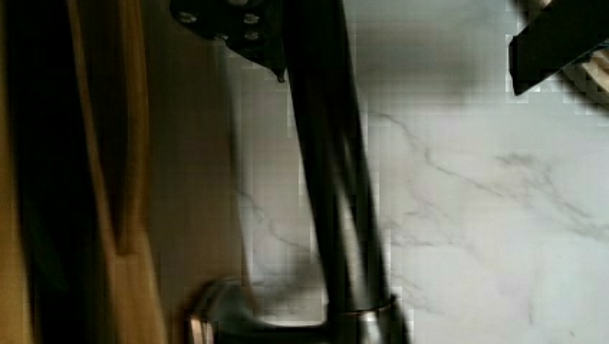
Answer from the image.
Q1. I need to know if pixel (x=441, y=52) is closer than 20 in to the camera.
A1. Yes.

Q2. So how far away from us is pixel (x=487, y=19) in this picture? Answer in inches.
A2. 8.5 in or so.

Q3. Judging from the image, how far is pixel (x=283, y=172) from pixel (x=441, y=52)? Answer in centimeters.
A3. Roughly 9.8 cm.

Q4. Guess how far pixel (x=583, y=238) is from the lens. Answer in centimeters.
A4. 21.2 cm.

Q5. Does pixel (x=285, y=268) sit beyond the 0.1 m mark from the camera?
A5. Yes.

